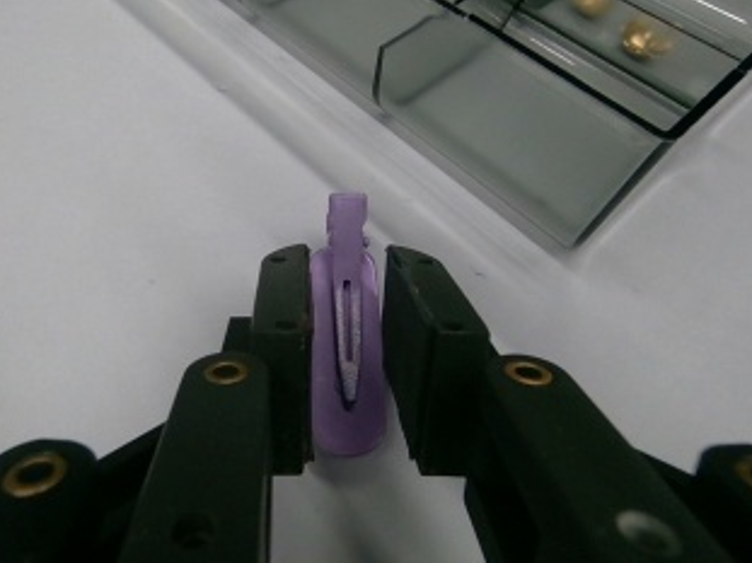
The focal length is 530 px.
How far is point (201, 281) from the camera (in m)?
0.121
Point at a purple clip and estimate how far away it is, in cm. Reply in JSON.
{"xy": [349, 380], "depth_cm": 9.0}
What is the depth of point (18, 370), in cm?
11.1
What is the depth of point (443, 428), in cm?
7.4
